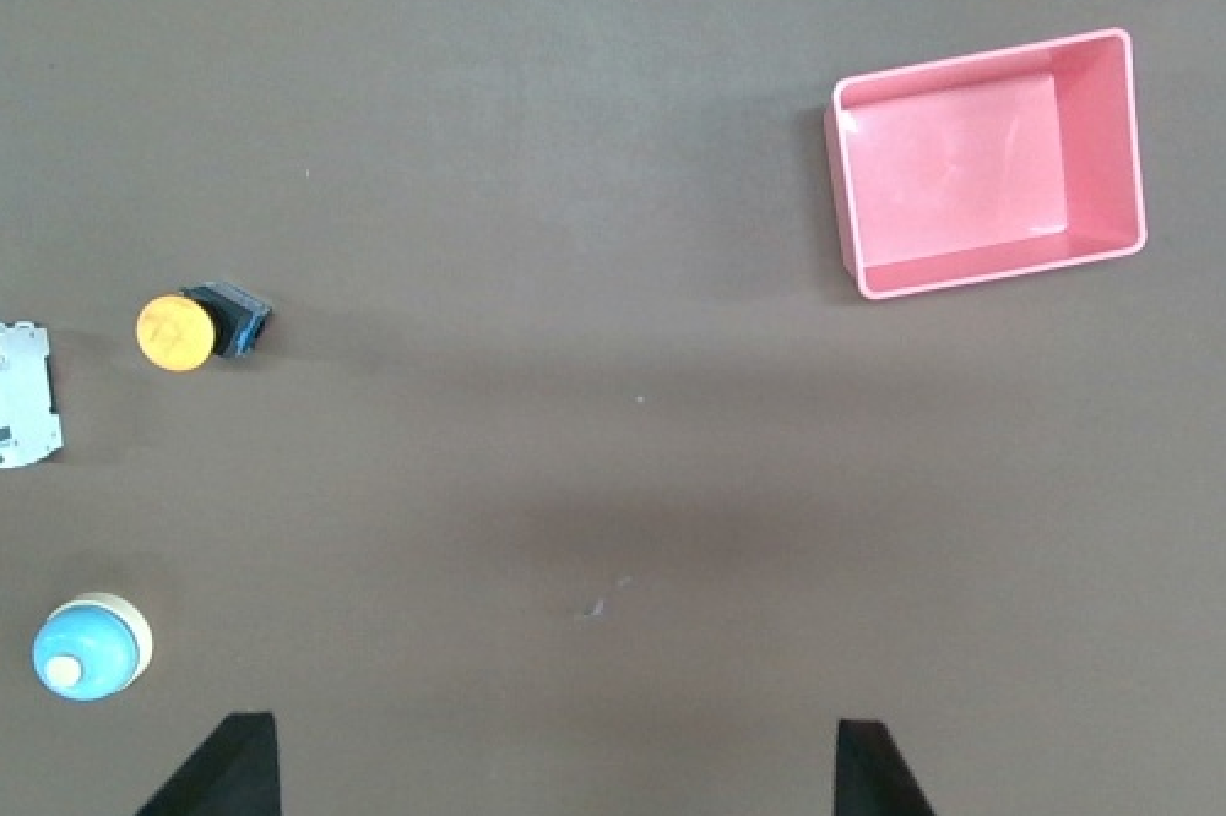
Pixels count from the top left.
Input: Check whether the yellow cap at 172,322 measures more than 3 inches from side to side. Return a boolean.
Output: false
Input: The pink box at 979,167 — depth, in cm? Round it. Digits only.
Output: 53
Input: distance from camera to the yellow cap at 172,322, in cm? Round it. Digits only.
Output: 48
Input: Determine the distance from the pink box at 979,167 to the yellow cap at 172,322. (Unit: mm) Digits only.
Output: 440
